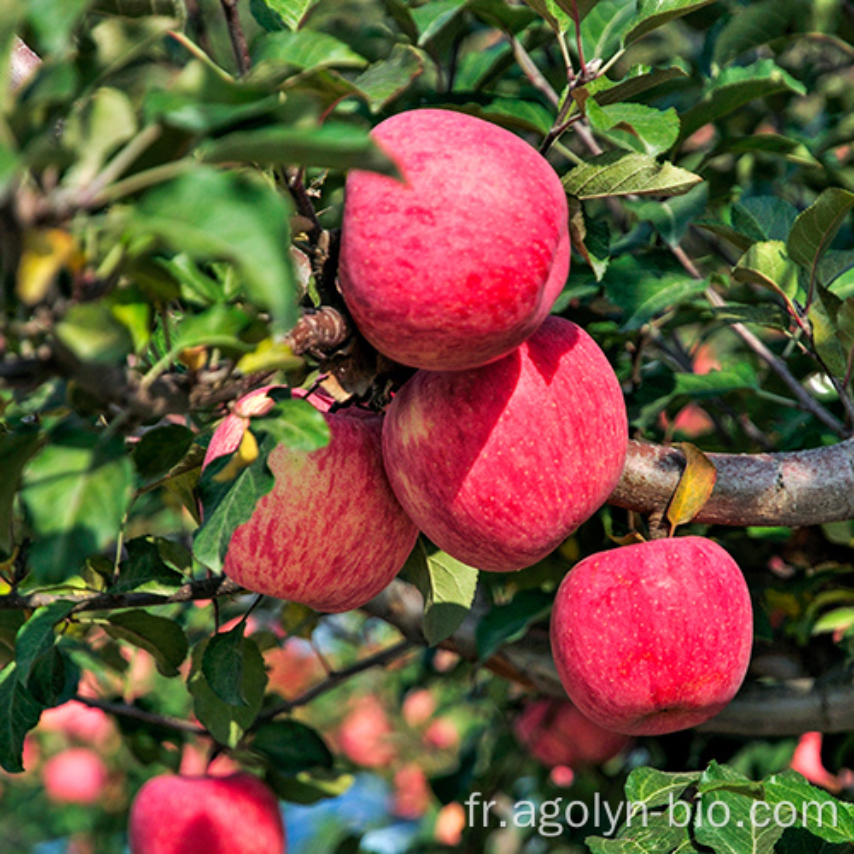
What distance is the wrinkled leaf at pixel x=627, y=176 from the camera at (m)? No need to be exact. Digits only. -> 0.54
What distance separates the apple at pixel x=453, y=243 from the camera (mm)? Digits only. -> 471
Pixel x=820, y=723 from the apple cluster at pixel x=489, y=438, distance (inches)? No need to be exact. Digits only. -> 11
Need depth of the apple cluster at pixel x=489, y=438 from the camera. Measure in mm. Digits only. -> 526
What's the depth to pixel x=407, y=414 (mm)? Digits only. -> 532
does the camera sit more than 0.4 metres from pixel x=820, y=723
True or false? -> true
